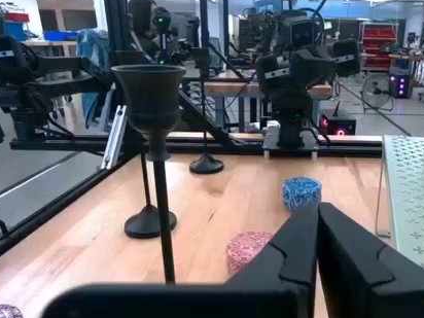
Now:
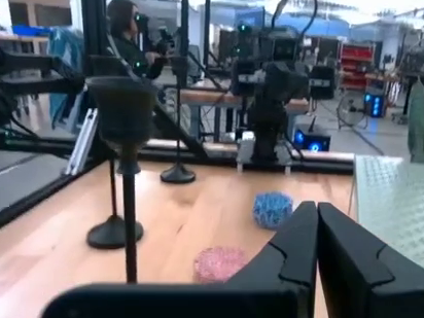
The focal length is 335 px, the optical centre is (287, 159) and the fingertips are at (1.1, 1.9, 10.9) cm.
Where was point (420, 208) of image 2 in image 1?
out of view
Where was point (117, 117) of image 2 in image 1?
[143, 103]
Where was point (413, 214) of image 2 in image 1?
out of view
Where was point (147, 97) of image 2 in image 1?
[172, 79]
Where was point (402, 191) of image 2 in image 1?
out of view
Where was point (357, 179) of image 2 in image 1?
[387, 159]
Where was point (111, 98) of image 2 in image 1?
[137, 82]
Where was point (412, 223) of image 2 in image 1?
out of view
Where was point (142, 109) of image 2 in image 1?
[167, 92]
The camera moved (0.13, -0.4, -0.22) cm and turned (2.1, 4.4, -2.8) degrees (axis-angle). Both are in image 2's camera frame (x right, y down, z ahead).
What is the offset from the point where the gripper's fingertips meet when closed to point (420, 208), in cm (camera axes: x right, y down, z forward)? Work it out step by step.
In image 1: out of view, so can't triangulate
Estimated depth ≈ 28.8 cm
Right of the camera = (x − centre x) × depth / focal length = (420 − 287) × 28.8 / 335 = 11.4 cm
Down from the camera = (y − centre y) × depth / focal length = (208 − 159) × 28.8 / 335 = 4.2 cm
From the fingertips = (right, down, depth) − fingertips = (11.4, 4.2, 28.8) − (1.1, 1.9, 10.9) = (10.3, 2.3, 17.9) cm
Would the fingertips close on that exact spot? no
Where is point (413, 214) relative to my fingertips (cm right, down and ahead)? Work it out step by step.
In image 1: out of view, so can't triangulate
Estimated depth ≈ 27.4 cm
Right of the camera = (x − centre x) × depth / focal length = (413 − 287) × 27.4 / 335 = 10.3 cm
Down from the camera = (y − centre y) × depth / focal length = (214 − 159) × 27.4 / 335 = 4.5 cm
From the fingertips = (right, down, depth) − fingertips = (10.3, 4.5, 27.4) − (1.1, 1.9, 10.9) = (9.2, 2.6, 16.5) cm
Would the fingertips close on that exact spot? no
